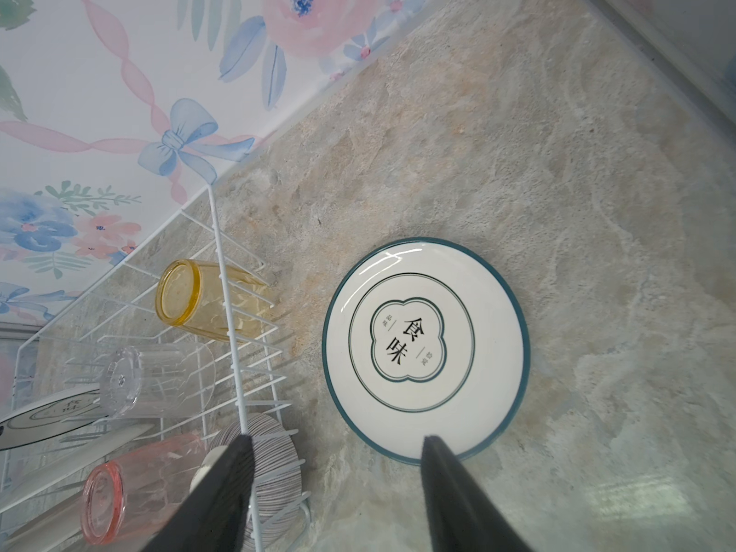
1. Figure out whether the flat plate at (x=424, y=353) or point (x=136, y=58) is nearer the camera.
The flat plate at (x=424, y=353)
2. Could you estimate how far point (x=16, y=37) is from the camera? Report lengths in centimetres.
About 28.4 centimetres
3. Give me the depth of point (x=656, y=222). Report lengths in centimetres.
About 24.3 centimetres
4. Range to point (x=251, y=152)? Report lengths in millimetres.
About 484 millimetres
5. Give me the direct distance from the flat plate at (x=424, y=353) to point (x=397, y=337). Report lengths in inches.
About 1.1 inches
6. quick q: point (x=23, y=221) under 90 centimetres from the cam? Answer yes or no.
Yes
